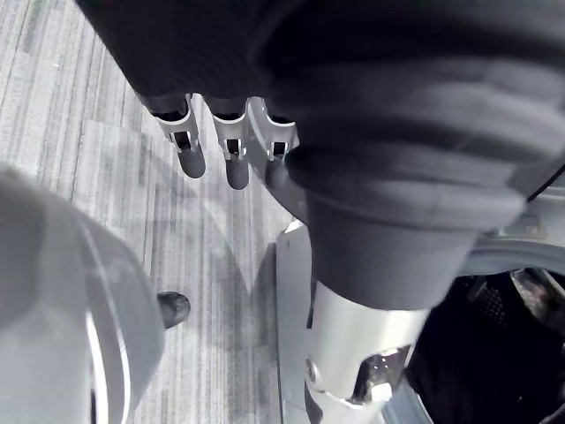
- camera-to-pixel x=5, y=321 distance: 136 mm
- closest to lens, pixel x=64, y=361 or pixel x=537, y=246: pixel x=64, y=361
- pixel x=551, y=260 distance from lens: 272 mm
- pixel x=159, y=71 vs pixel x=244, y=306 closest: pixel x=159, y=71
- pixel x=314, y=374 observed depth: 109 mm
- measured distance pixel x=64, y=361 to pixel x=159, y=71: 176 mm
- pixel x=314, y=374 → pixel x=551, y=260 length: 308 mm
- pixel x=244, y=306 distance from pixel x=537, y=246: 539 mm
